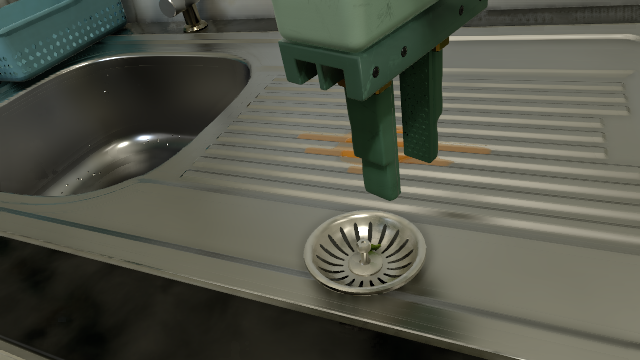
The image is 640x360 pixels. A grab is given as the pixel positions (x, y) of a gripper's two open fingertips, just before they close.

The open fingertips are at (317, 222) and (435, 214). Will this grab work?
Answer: No

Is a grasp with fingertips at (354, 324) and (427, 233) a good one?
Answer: Yes

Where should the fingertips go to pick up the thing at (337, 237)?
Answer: [[301, 270], [431, 254]]

